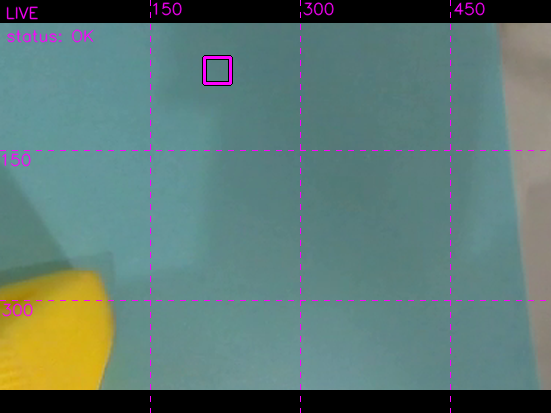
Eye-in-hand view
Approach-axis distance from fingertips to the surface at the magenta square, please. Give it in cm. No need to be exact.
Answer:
Around 3 cm.
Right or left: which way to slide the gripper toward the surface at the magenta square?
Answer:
Left.
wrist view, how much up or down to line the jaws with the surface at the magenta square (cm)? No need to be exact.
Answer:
Up: 3 cm.
